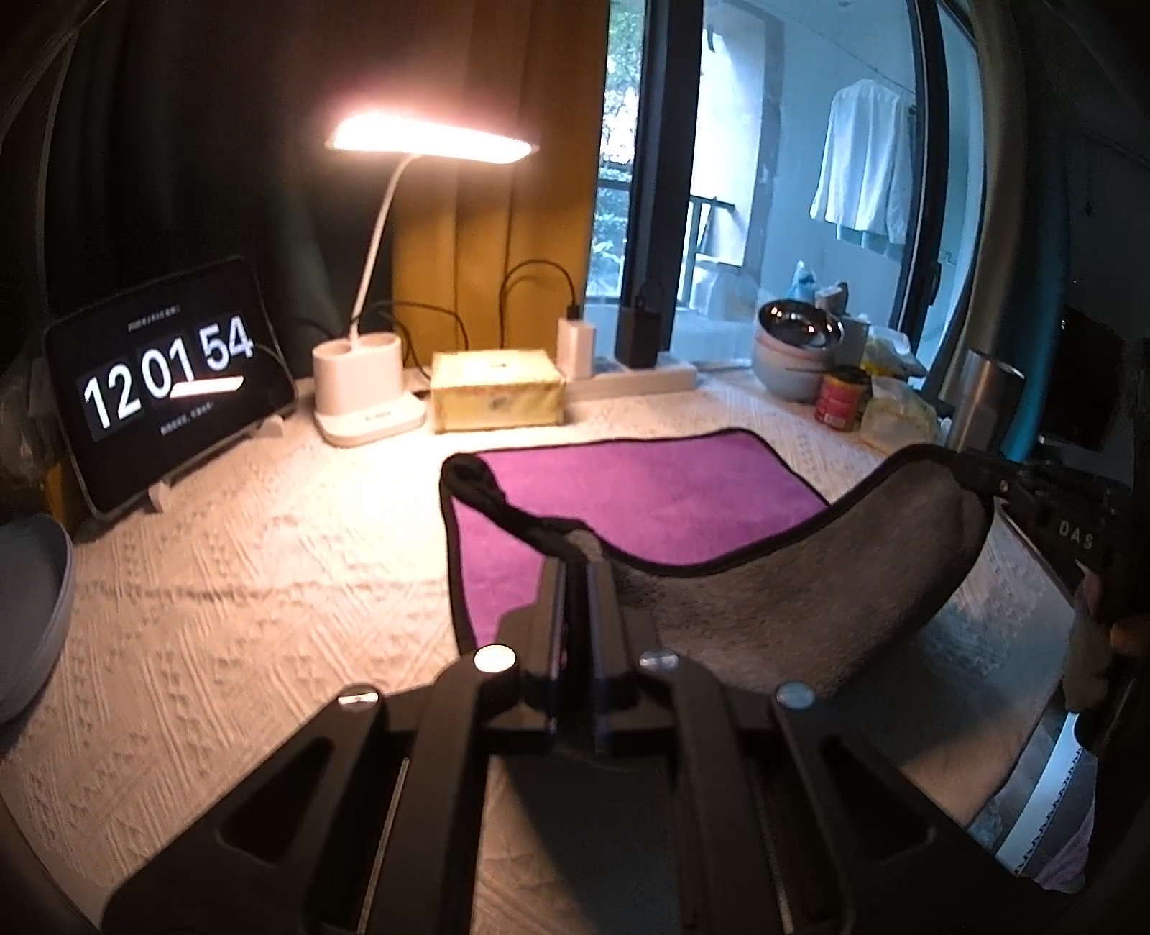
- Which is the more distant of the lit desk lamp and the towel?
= lit desk lamp
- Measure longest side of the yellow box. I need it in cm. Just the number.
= 12.3
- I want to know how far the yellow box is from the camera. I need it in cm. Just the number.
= 38.7
